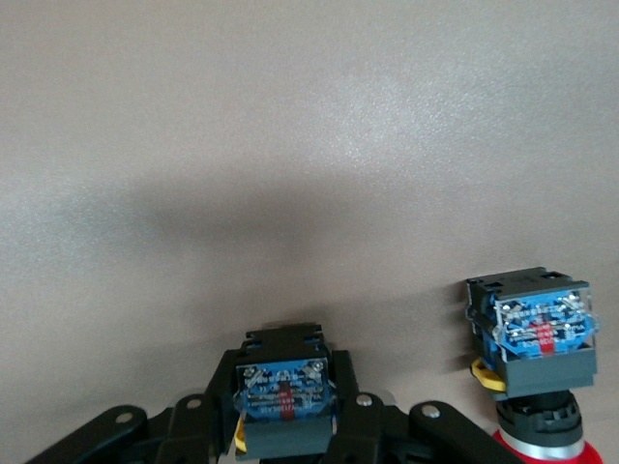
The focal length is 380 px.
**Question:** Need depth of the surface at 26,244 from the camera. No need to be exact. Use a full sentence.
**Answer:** The z-distance from the camera to the surface at 26,244 is 16 centimeters.

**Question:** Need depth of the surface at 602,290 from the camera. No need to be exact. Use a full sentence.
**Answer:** The z-distance from the camera to the surface at 602,290 is 15 centimeters.

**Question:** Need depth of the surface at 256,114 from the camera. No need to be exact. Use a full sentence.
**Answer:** The z-distance from the camera to the surface at 256,114 is 15 centimeters.

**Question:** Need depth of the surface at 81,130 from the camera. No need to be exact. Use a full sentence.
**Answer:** The z-distance from the camera to the surface at 81,130 is 15 centimeters.

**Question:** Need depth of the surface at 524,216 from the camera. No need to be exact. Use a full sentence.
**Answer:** The z-distance from the camera to the surface at 524,216 is 15 centimeters.

